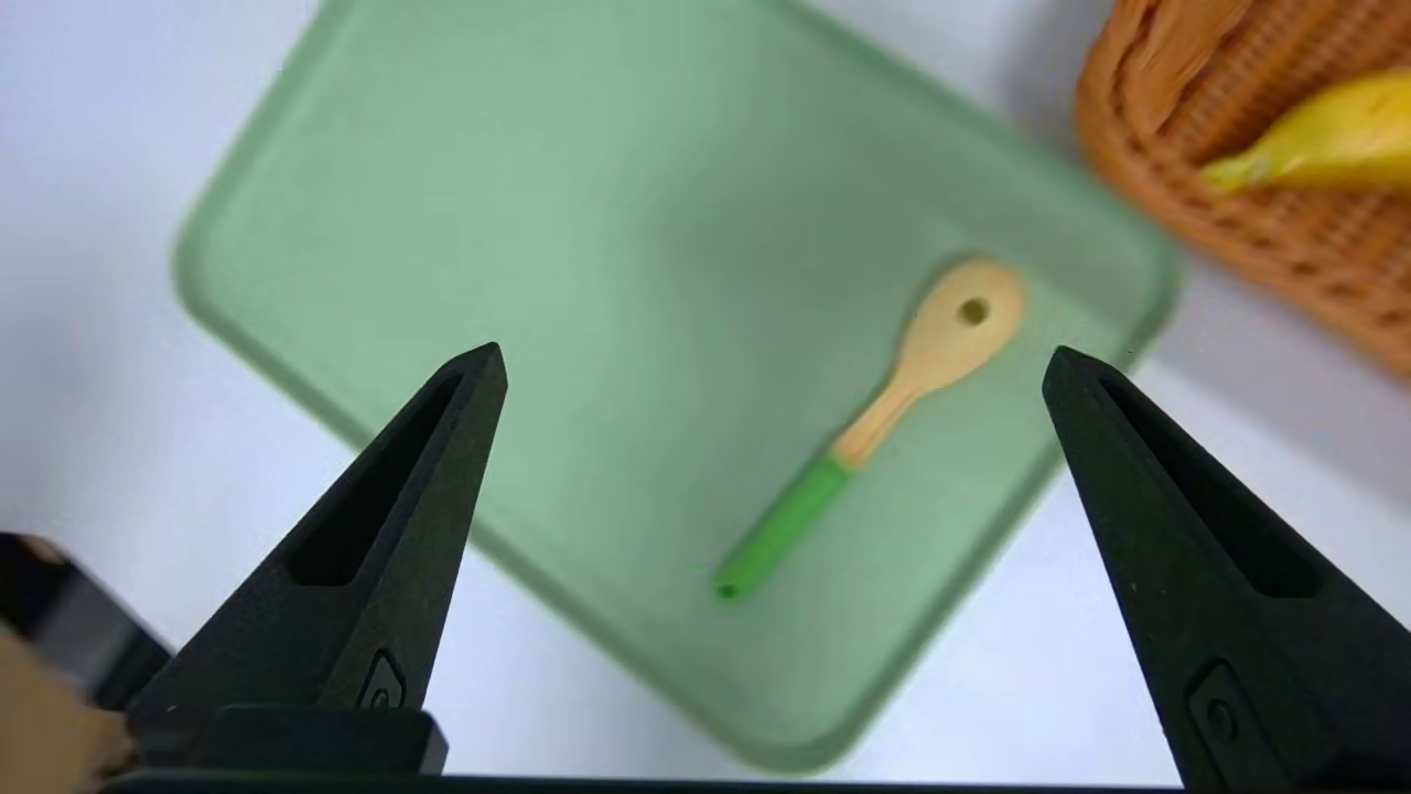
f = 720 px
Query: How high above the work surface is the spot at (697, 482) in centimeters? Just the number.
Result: 0.0
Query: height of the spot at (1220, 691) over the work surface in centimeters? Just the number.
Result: 22.0
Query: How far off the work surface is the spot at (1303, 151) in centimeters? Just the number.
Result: 3.9
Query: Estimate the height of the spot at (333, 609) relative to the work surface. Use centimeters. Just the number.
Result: 23.9
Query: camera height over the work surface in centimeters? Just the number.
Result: 30.3
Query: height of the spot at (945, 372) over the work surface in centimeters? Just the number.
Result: 1.6
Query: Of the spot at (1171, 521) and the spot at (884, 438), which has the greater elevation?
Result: spot at (1171, 521)
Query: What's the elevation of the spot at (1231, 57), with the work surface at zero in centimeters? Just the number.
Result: 1.9
